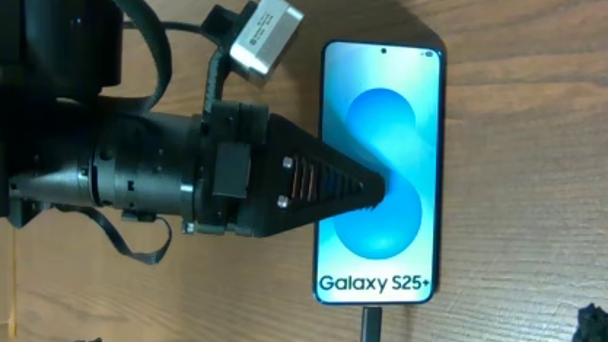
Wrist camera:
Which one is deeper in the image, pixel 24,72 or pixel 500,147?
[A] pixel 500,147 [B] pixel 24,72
A
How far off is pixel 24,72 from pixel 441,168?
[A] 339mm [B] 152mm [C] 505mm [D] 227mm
D
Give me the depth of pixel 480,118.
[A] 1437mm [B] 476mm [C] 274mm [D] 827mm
C
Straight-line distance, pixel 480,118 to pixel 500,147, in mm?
21mm
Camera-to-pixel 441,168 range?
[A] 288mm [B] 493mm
A
